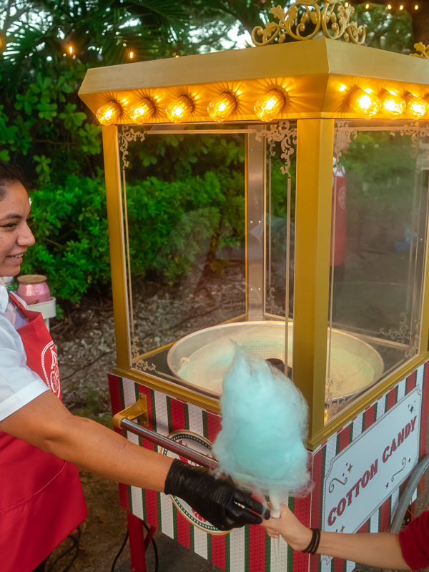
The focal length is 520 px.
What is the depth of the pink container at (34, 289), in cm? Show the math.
Edges: (17, 291), (50, 291)
True size ≈ 21.1 cm
Apparent size = 50 - 17 = 33 px
Distance from the camera = focal length × true size / apparent size = 520 × 21.1 / 33 = 332.5 cm
